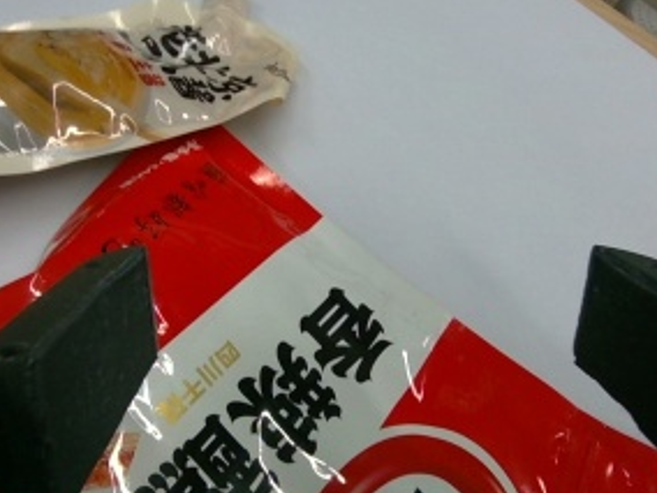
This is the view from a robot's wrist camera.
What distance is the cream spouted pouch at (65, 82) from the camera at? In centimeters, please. 15.8 cm.
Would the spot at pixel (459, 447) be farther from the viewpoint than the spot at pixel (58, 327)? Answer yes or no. Yes.
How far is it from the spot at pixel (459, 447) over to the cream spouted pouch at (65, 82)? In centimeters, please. 16.6 cm.
